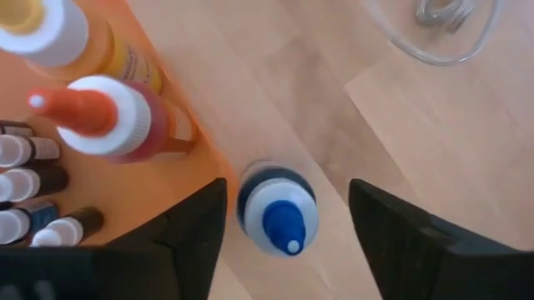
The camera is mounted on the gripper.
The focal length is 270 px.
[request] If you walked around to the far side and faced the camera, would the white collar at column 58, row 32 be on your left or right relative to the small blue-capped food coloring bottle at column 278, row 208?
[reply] right
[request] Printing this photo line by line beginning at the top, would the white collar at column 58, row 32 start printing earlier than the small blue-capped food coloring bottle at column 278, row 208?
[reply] yes
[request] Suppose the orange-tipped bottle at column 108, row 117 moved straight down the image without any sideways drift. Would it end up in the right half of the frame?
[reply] no
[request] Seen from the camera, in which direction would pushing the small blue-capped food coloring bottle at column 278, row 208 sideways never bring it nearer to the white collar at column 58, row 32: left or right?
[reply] right
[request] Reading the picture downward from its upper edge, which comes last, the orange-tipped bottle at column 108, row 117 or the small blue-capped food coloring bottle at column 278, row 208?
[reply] the small blue-capped food coloring bottle
